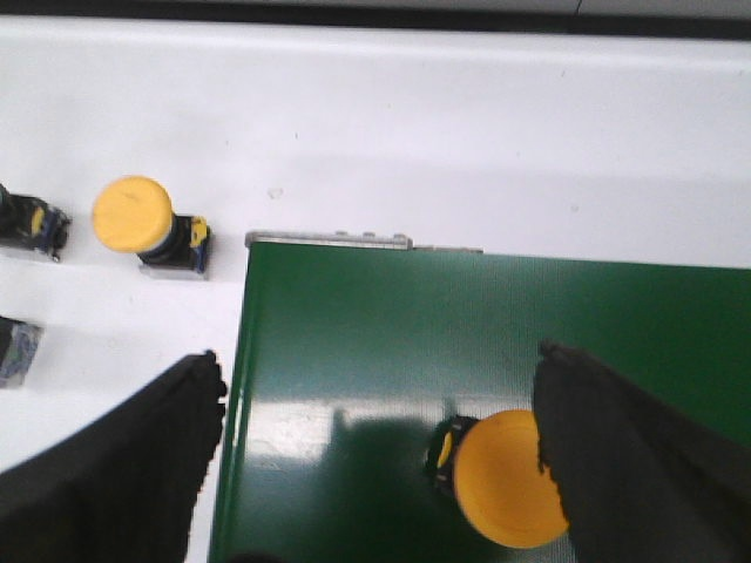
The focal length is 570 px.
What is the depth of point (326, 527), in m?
0.236
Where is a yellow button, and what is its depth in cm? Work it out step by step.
Pixel: (132, 217)
Endpoints: (93, 221), (172, 208)
Span in pixels = sqrt((172 - 93)^2 + (221 - 208)^2) = 80 px
Actual span ≈ 3.7 cm
Distance from the camera = focal length * actual span / span in pixels = 570 * 3.7 / 80 = 26.4 cm
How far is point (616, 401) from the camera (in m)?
0.089
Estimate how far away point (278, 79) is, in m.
0.377
